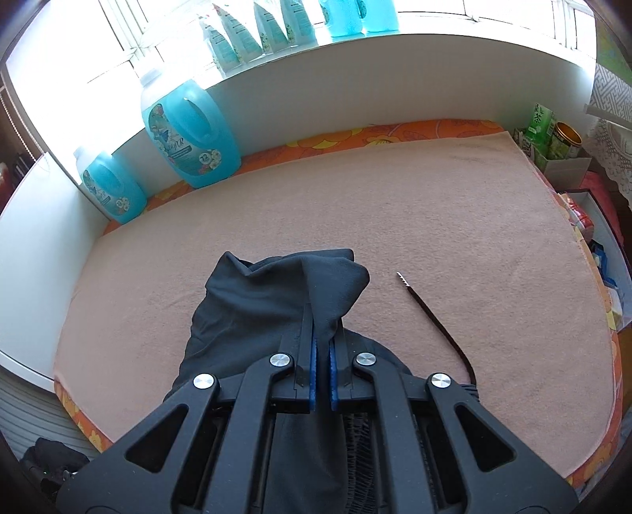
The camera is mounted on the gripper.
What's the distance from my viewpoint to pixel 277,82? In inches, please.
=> Somewhere near 14.7 inches.
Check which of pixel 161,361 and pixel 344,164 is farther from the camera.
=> The more distant is pixel 344,164.
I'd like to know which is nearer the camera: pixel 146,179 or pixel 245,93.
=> Pixel 245,93.
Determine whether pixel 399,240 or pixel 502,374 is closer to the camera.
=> Going with pixel 502,374.
